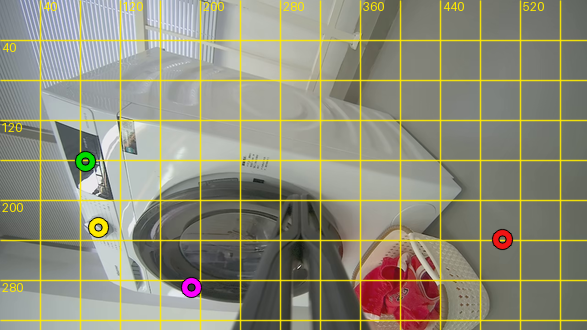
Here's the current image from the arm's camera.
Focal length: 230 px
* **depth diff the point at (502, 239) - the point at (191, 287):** -0.193 m.
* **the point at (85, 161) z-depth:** 0.424 m.
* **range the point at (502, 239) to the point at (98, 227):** 0.864 m.
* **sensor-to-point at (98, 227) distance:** 0.509 m.
